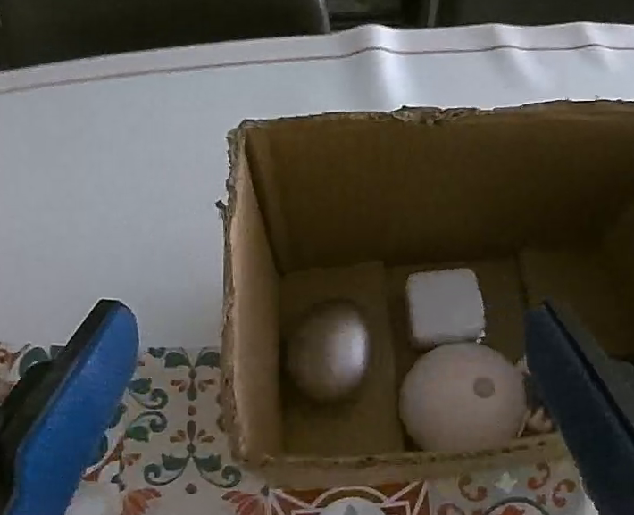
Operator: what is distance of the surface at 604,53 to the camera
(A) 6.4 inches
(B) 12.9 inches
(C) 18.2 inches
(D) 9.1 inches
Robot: C
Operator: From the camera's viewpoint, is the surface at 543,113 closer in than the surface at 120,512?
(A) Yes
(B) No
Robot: A
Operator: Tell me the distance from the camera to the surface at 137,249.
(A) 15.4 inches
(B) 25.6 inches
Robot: A
